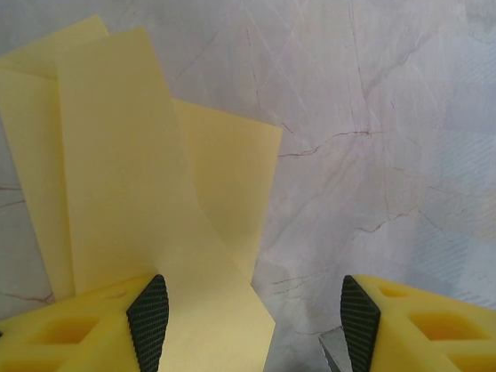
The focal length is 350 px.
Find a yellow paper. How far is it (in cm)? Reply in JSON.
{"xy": [136, 217], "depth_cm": 8.5}
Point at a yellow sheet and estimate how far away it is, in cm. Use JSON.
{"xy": [231, 149], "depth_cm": 10.2}
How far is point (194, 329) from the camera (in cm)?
10.5
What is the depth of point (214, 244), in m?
0.104
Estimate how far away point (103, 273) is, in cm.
8.3
